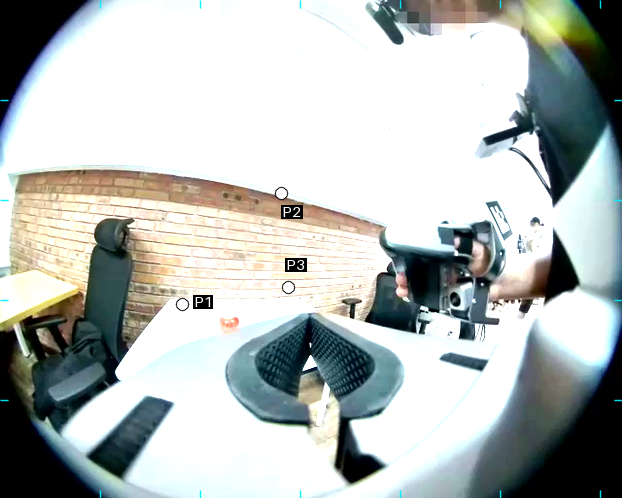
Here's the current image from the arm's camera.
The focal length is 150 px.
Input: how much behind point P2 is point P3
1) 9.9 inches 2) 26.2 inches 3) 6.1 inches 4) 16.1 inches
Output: 3) 6.1 inches
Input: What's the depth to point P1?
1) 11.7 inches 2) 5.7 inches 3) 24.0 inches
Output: 3) 24.0 inches
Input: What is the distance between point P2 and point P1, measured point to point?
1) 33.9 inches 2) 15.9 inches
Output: 1) 33.9 inches
